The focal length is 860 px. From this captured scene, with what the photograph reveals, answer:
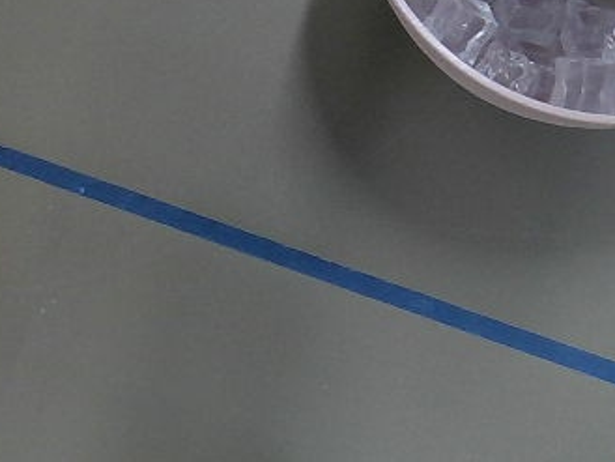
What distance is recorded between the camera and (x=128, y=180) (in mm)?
413

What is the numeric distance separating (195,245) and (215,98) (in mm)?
71

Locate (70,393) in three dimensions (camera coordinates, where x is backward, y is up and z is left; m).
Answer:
(-0.403, -0.075, 0.109)

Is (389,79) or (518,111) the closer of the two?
(518,111)

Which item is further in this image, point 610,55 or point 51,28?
point 51,28

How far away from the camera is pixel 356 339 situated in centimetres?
40.0

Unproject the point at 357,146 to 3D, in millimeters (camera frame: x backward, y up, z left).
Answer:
(-410, 40, -24)

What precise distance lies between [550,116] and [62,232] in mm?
228

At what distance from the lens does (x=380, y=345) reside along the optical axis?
400 mm

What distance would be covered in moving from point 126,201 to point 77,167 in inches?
1.10

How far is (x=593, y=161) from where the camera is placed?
405 millimetres

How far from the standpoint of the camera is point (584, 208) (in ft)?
1.321

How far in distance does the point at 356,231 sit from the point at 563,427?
5.24 inches

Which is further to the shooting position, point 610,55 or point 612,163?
point 612,163

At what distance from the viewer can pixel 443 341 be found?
1.308 ft

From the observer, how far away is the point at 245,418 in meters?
0.399

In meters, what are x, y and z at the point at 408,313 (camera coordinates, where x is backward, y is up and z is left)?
(-0.401, -0.039, -0.047)

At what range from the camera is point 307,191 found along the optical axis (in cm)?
40.9

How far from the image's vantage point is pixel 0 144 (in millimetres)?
417

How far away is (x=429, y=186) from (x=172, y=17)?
0.146 m

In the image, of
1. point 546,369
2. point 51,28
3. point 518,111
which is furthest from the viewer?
point 51,28

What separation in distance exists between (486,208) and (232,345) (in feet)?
0.444

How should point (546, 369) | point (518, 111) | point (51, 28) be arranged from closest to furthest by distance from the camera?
point (518, 111) → point (546, 369) → point (51, 28)
